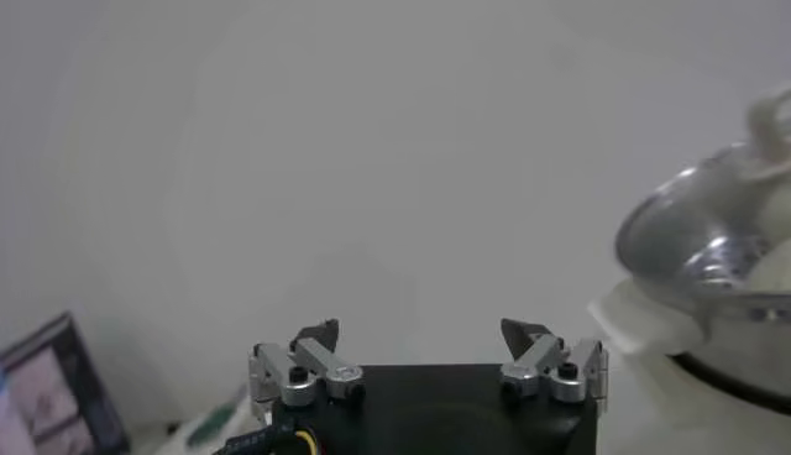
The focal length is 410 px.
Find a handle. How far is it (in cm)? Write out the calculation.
Location: (647, 328)
Edges: (616, 345), (667, 307)
Size in the image = √((667 - 616)² + (345 - 307)²) = 64 px
Real size ≈ 3.9 cm
Distance = focal length × real size / size in the image = 410 × 3.9 / 64 = 25.0 cm
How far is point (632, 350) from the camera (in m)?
0.250
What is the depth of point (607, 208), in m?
0.574
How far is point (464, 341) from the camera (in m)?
0.638
